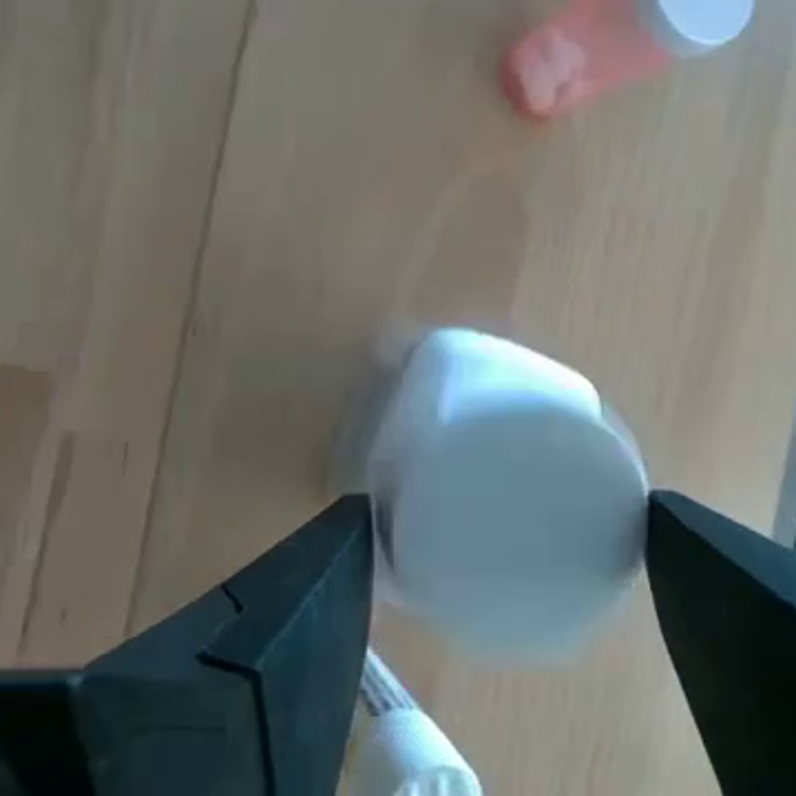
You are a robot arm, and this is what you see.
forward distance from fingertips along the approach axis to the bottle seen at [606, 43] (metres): 0.08
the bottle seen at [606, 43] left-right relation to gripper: right
